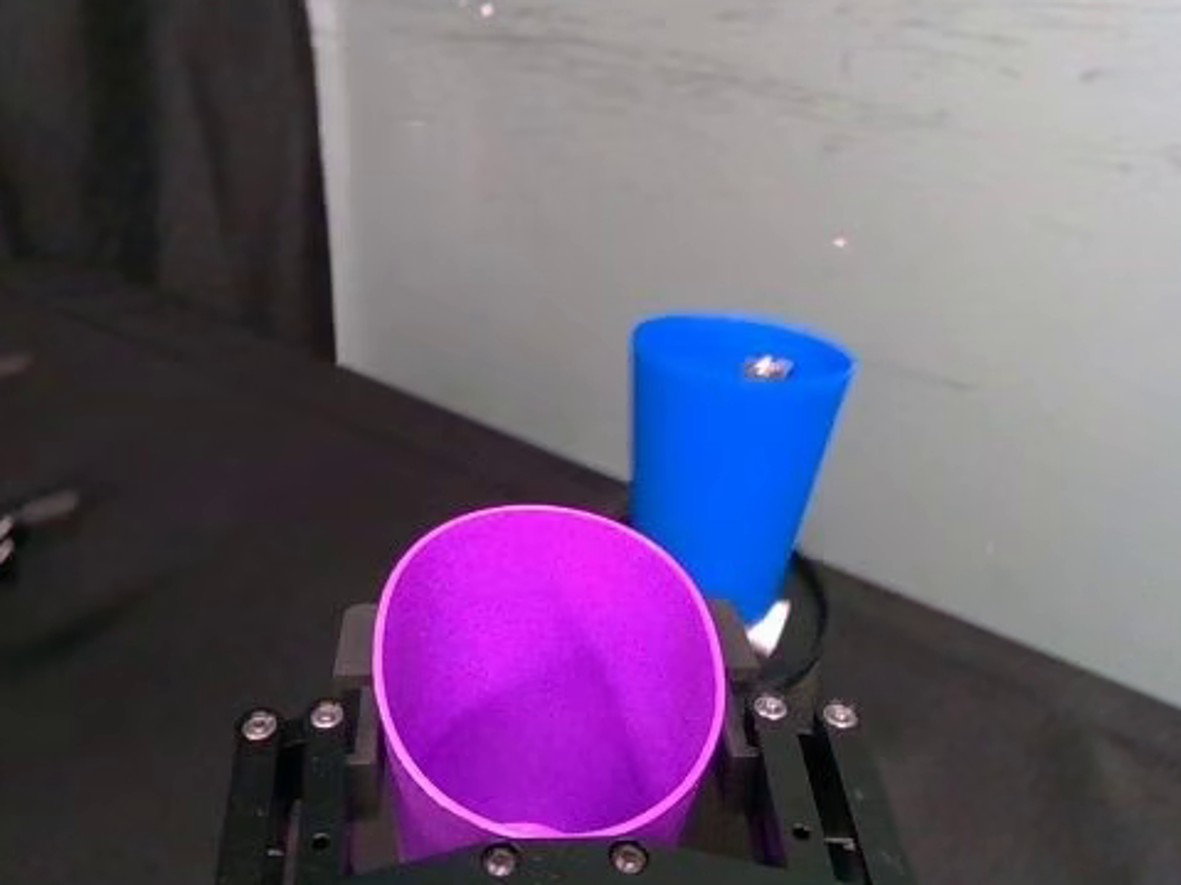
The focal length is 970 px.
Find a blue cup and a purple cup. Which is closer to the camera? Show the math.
Blue cup: at (735, 447), depth: about 25.8 cm
Purple cup: at (546, 681), depth: about 17.1 cm
Depths: 17.1 < 25.8
Answer: purple cup
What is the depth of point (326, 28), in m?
0.938
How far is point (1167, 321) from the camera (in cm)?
59.2
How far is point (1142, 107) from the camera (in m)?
0.560
